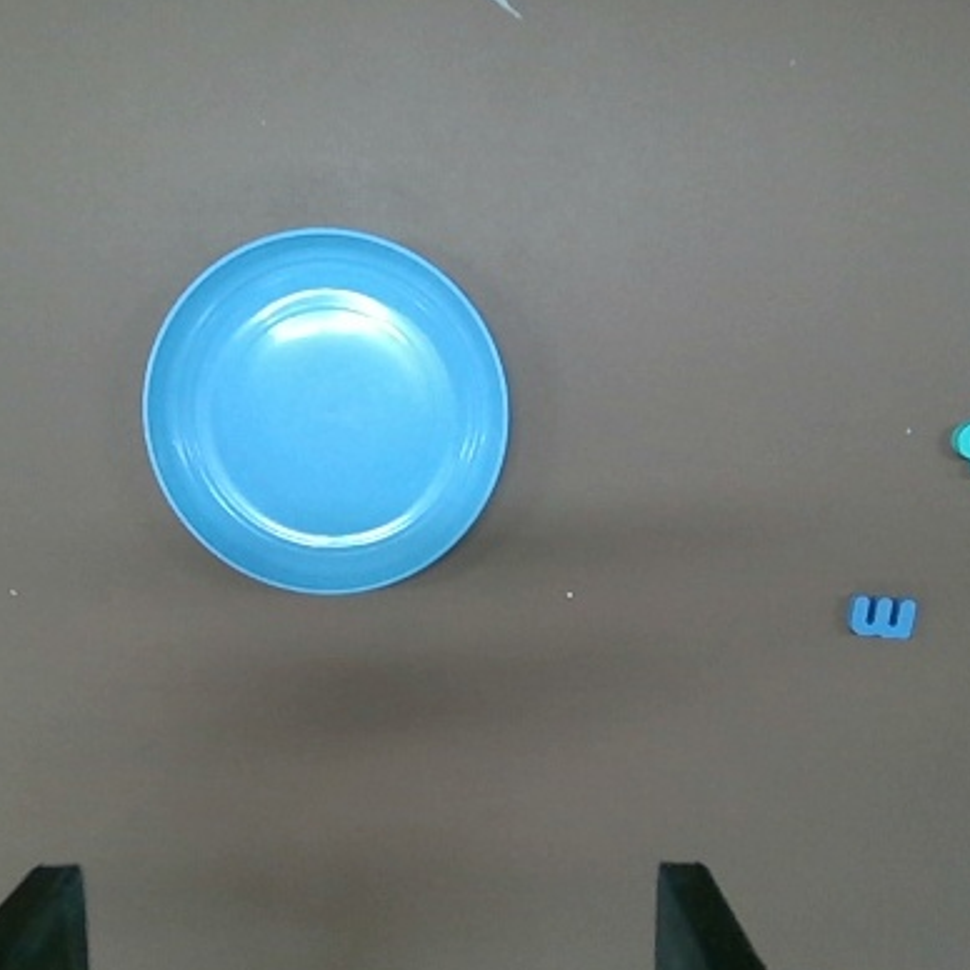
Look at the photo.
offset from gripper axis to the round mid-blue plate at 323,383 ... Left by 2 in / up by 4 in.
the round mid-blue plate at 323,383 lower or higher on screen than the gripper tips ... Higher.
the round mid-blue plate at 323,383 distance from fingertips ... 16 in.
